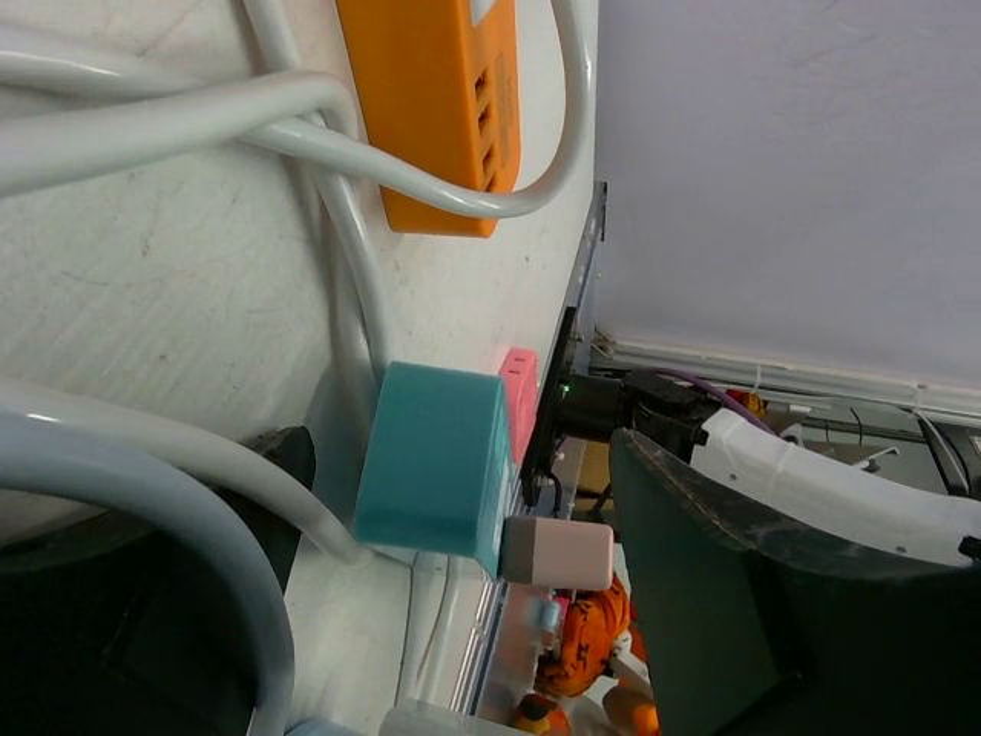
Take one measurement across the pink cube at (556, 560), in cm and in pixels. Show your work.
Physical size: about 2.6 cm
Edges: (554, 587), (560, 520)
Size in pixels = sqrt((560 - 554)^2 + (587 - 520)^2) = 67 px
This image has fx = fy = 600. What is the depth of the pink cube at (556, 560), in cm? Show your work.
Depth = focal length * physical size / size in pixels = 600 * 2.6 / 67 = 23.3 cm
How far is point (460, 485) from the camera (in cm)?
14.3
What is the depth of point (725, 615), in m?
0.078
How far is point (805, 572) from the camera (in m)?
0.060
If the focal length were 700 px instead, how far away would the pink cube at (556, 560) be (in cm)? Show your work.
Depth = focal length * physical size / size in pixels = 700 * 2.6 / 67 = 27.2 cm
